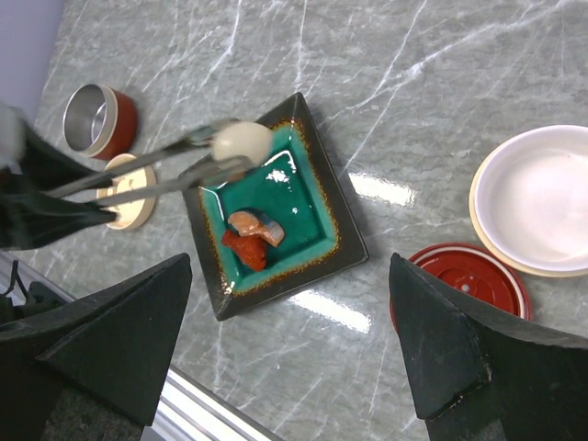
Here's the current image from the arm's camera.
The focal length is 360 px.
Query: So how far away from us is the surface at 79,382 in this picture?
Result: 7.6 centimeters
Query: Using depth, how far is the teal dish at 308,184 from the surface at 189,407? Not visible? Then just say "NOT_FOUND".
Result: 33.3 centimeters
